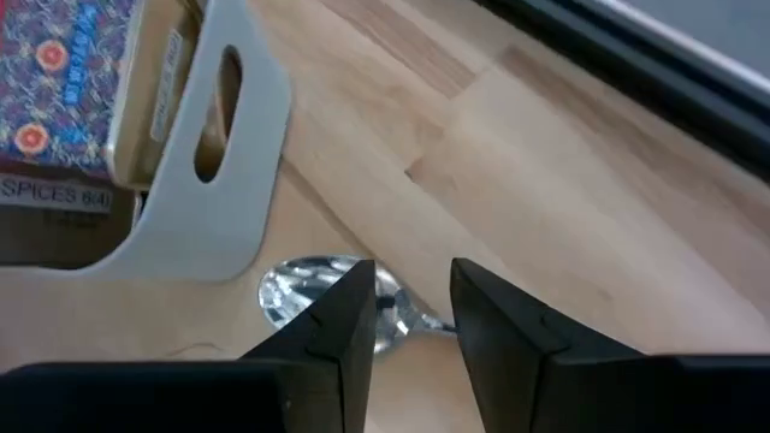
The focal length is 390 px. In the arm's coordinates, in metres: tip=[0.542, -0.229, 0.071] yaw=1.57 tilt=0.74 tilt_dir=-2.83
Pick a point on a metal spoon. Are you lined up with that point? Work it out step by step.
Metal spoon: pixel (295, 283)
Where the gripper would land if lowered straight down: (450, 306)
Gap right in the picture ≈ -0.061 m
Gap up in the picture ≈ 0.009 m
Picture right, in the arm's axes = (cos(yaw), sin(yaw)) = (cos(1.57), sin(1.57)) = (0.001, 1.000)
Picture up, in the arm's axes = (-sin(yaw), cos(yaw)) = (-1.000, 0.001)
Move = gap right × picture right + gap up × picture up = -0.061 × (0.001, 1.000) + 0.009 × (-1.000, 0.001) = (-0.009, -0.061) m
Target = tip + move = (0.542, -0.229) + (-0.009, -0.061) = (0.533, -0.290) m
Distance to move = √((-0.009)² + (-0.061)²) = 0.062 m
Lined up (within 0.02 m)? 0.062 ≥ 0.02, so no
